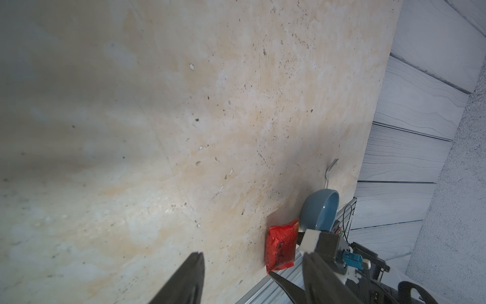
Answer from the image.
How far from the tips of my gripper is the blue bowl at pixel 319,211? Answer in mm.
Something like 265 millimeters.
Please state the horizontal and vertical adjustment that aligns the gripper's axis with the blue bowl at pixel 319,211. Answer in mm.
You'd move 133 millimeters right and 136 millimeters down.
